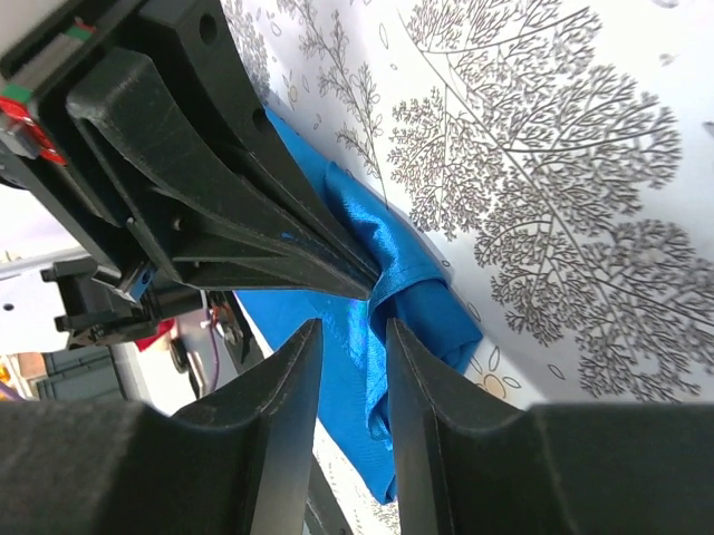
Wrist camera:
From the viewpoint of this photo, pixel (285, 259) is 17cm away.
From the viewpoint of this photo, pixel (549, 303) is 12cm away.
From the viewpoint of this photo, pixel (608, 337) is 11cm away.
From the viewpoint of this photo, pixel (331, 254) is 17cm away.
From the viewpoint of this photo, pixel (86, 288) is 39cm away.
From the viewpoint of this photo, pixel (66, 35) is 11cm away.
